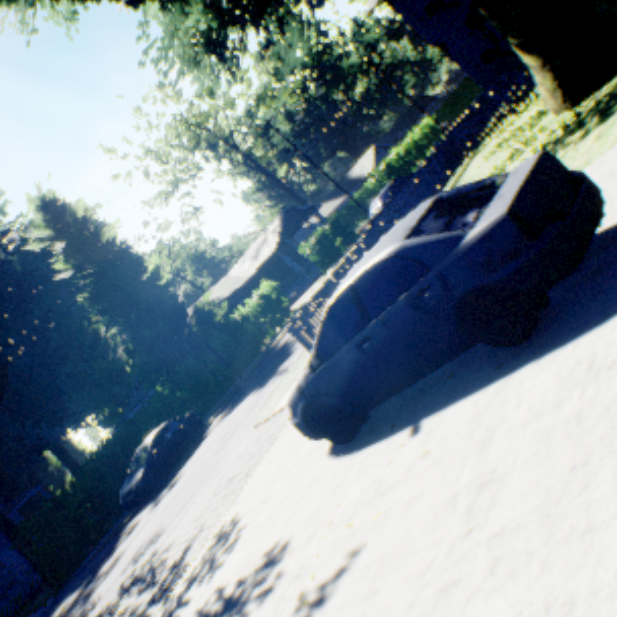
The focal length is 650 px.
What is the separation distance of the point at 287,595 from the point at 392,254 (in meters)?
3.74

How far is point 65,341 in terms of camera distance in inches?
2568

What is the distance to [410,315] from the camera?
7582mm

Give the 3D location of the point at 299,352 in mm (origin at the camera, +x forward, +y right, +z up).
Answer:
(23178, -518, -1494)

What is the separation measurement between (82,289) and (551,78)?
5586 cm

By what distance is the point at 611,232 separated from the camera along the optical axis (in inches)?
305

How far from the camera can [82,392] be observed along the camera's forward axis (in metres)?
67.1

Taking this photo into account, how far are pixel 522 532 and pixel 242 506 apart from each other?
293 inches

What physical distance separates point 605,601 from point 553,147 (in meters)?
12.8

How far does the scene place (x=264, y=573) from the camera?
25.2 ft

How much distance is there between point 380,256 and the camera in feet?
25.2

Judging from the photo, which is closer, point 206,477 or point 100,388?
point 206,477

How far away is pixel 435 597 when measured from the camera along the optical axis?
4.68 meters

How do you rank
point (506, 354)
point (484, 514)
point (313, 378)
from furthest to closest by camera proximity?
point (313, 378) > point (506, 354) > point (484, 514)

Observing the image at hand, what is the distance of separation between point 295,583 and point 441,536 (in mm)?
2116

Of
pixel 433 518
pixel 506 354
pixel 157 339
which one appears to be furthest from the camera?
pixel 157 339

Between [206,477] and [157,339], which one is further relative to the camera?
[157,339]

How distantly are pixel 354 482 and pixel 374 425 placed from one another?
4.25ft

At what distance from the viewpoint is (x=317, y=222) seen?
267ft

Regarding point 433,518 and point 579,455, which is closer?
point 579,455

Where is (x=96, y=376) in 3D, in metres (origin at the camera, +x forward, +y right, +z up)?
(69.18, -23.74, -7.56)

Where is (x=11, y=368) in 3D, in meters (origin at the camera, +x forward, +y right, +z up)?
(58.98, -28.99, -5.89)

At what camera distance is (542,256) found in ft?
21.8
